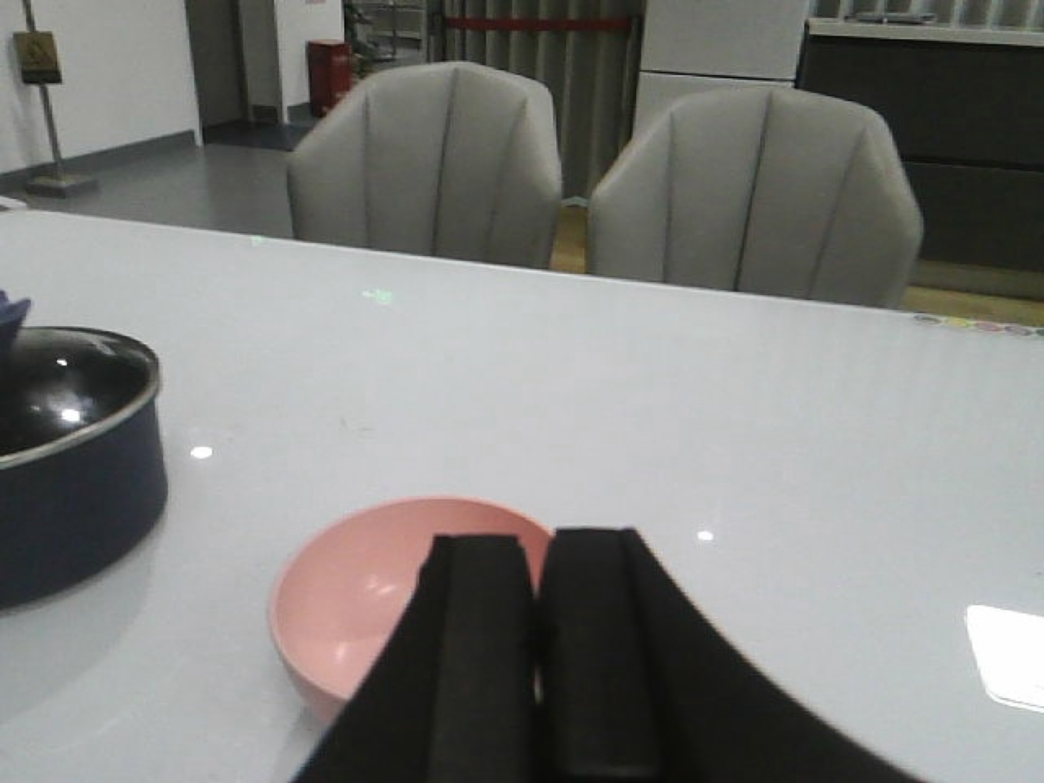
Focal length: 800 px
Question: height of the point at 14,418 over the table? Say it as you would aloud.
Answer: nine centimetres

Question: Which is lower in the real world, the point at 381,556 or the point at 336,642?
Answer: the point at 336,642

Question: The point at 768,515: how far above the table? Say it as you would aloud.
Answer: zero centimetres

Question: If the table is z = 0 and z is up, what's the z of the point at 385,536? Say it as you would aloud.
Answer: five centimetres

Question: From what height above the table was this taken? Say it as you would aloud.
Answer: thirty centimetres

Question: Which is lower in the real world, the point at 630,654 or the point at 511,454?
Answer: the point at 511,454

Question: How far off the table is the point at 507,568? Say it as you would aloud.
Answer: twenty-four centimetres

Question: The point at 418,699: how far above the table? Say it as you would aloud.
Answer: twenty-four centimetres

